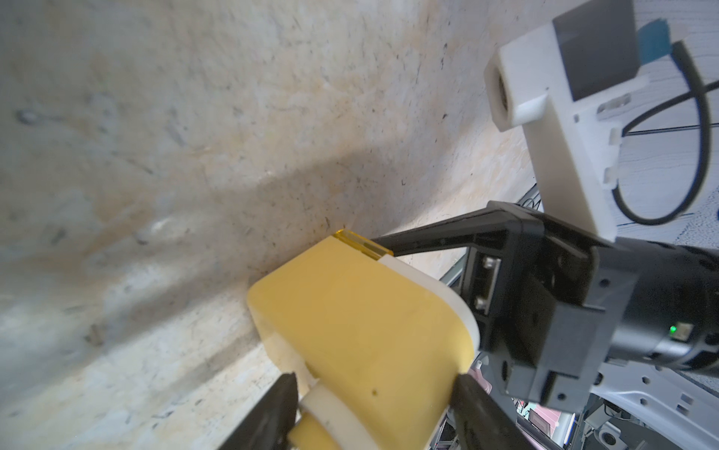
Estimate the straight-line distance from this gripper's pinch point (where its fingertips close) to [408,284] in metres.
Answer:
0.036

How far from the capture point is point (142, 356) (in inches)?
3.45

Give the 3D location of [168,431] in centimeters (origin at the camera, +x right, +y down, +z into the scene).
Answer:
(-8.3, 8.0, 10.7)

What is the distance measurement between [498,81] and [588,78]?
34mm

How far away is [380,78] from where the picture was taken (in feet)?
0.380

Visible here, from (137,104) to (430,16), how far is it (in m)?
0.128

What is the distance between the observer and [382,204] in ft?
0.512

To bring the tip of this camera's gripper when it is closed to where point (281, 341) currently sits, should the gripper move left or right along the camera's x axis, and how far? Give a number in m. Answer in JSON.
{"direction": "left", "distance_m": 0.030}

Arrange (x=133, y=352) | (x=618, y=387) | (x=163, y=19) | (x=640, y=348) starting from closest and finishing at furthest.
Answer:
(x=163, y=19)
(x=133, y=352)
(x=640, y=348)
(x=618, y=387)

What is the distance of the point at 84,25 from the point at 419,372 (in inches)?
4.43

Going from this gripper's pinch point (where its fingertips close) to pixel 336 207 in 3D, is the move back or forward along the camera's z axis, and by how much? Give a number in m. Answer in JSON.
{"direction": "forward", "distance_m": 0.032}

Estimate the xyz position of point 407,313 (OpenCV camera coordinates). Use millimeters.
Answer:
(15, 26, 87)

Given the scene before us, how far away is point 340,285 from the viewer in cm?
9.7

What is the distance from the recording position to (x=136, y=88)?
62mm

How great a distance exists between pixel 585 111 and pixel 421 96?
0.245ft

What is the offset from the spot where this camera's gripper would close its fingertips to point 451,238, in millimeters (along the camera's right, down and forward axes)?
(42, -47, 25)

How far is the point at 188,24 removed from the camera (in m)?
0.064

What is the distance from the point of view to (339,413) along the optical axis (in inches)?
2.76

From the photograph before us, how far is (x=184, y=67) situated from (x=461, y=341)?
0.113m

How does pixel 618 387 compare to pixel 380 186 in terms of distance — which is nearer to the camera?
pixel 380 186

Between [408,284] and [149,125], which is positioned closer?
[149,125]

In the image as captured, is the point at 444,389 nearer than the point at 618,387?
Yes

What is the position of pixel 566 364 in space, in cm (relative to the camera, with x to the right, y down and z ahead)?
(7.1, 4.4, 8.8)

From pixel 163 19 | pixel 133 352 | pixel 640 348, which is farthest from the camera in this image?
pixel 640 348

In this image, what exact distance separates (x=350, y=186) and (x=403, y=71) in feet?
0.194

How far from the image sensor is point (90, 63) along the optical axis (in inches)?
2.18

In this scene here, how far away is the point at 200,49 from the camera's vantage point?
6.7 centimetres
